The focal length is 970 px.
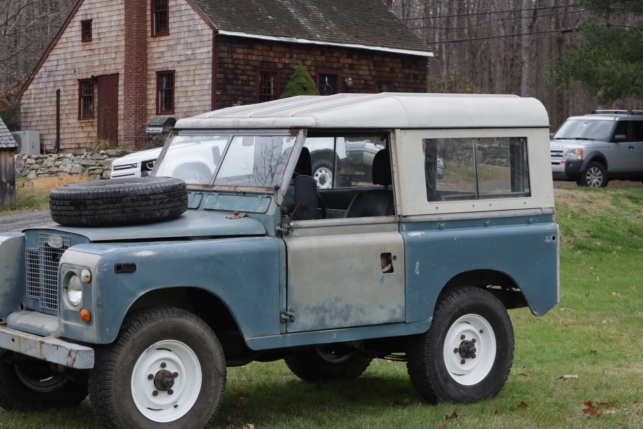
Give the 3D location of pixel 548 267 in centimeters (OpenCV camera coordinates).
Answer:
(183, 42, 783)

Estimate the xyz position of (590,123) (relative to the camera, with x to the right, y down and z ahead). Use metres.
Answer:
(7.14, -2.43, 25.78)

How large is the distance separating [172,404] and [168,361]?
0.91ft

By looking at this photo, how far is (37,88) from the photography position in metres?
35.4

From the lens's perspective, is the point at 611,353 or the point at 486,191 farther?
the point at 611,353

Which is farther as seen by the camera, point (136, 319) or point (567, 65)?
point (567, 65)

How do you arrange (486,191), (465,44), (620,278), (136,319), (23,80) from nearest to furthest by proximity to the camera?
(136,319) < (486,191) < (620,278) < (23,80) < (465,44)

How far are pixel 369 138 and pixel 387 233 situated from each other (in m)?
0.77

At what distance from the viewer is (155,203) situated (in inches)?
246

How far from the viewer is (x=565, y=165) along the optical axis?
24897mm

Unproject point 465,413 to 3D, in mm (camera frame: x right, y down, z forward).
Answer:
(1066, 1471, 7176)

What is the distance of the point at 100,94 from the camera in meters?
33.0

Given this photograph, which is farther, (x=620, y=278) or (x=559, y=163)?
(x=559, y=163)

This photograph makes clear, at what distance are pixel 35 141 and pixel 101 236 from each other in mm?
29763

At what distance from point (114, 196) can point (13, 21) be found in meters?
30.5

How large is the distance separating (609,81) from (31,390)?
64.0 ft

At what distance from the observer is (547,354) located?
986 cm

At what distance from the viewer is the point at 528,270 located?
7719mm

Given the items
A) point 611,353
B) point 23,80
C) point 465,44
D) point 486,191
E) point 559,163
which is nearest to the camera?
point 486,191

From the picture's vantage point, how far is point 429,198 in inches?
285

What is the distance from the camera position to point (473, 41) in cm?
5465

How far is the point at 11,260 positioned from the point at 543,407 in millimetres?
4101

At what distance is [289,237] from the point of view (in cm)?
657
